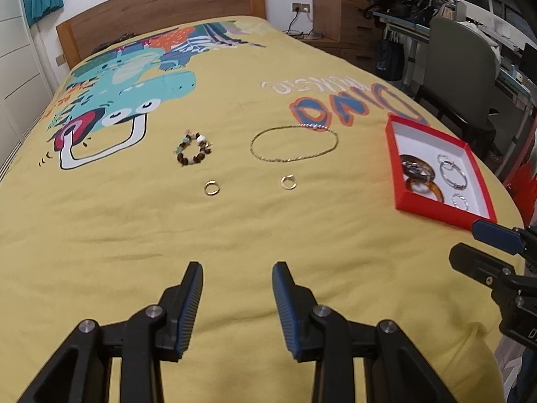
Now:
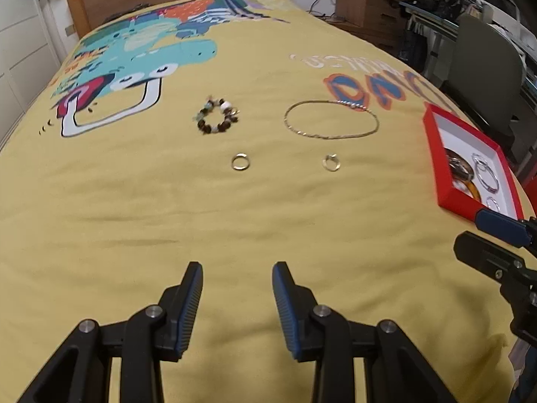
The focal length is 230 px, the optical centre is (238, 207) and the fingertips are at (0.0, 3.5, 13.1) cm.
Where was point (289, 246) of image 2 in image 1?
[251, 254]
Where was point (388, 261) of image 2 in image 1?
[339, 261]
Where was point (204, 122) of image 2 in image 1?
[183, 155]
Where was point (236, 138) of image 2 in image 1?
[209, 167]
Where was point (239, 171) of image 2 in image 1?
[210, 196]
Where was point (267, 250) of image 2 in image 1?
[233, 258]
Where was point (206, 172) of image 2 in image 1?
[184, 198]
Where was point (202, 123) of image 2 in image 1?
[181, 156]
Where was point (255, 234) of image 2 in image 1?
[224, 245]
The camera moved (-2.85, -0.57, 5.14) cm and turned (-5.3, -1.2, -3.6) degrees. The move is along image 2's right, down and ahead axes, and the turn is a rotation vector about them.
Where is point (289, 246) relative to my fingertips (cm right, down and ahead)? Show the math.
Match in image 1: (251, 254)
Lens distortion: small
Without the rotation = (251, 254) rotated by (5.3, 1.2, 3.6) degrees = (253, 233)
Shift in x = 253 − 289 = -36 px
Pixels from centre = 253 − 238 = 15 px
Depth = (focal length × move right − pixels from centre × move ahead) ÷ shift = (230 × (-2.85) − 15 × 5.14) ÷ (-36) = (-655.5 − 77.1) ÷ (-36) = -732.6 ÷ (-36) = 20.4 cm
Right of the camera ≈ 4.6 cm
Down from the camera ≈ 3.6 cm
Offset = (right, down, depth) − fingertips = (4.6, 3.6, 20.4) − (0.0, 3.5, 13.1) = (4.6, 0.1, 7.3) cm
Between the fingers? no
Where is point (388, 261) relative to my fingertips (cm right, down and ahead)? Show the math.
Match in image 1: (339, 261)
Lens distortion: too large to triangulate
Depth by eye ≈ 17.6 cm
Right of the camera ≈ 14.0 cm
Down from the camera ≈ 5.0 cm
Offset = (right, down, depth) − fingertips = (14.0, 5.0, 17.6) − (0.0, 3.5, 13.1) = (14.0, 1.5, 4.5) cm
Between the fingers? no
